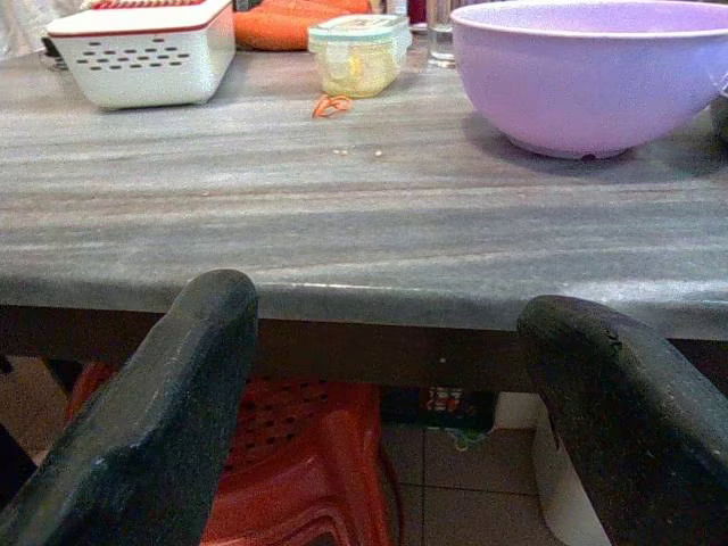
Q: If I'm looking through this camera, how far away is the surface at (443, 404)?
A: about 36.9 inches
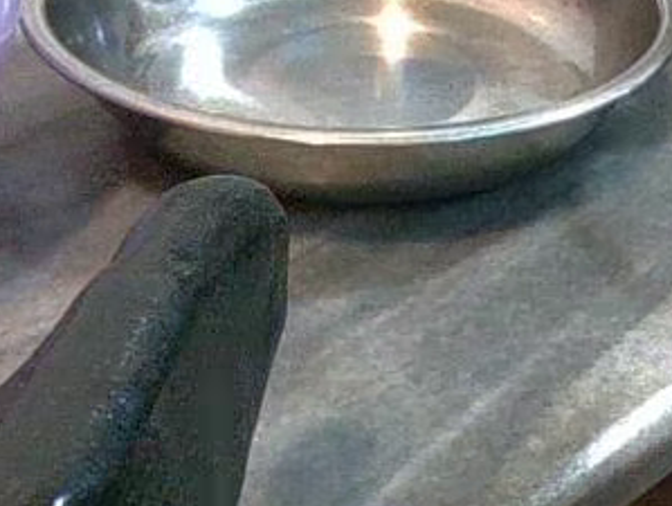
Q: If I'm looking through this camera, how far away is the surface at (243, 25)?
A: about 10.1 inches
